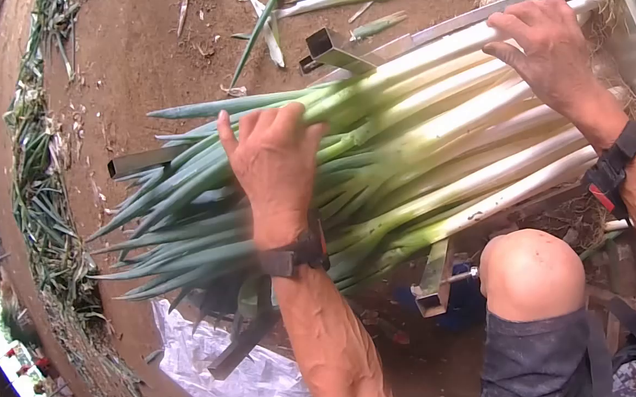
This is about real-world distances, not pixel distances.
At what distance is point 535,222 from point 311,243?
0.55 m

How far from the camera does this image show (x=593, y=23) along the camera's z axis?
27.9 centimetres

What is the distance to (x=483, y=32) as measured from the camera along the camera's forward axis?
370 mm

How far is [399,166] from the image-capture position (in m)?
0.41

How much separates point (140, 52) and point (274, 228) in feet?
3.32

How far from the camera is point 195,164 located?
1.535 ft

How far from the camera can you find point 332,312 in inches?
12.09

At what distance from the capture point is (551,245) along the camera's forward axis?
0.25m

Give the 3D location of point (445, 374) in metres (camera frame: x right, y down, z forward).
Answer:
(0.324, 0.498, 0.794)

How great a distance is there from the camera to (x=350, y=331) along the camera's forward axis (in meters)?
0.31

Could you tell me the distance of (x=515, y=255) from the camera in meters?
0.27

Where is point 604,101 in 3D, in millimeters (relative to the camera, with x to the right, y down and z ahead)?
(258, -90, 217)

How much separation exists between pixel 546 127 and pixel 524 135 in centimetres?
3.8

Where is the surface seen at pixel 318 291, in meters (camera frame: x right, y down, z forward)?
(-0.002, 0.086, 0.309)

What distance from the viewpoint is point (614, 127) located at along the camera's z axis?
21.2 cm

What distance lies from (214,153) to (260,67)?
43.0cm
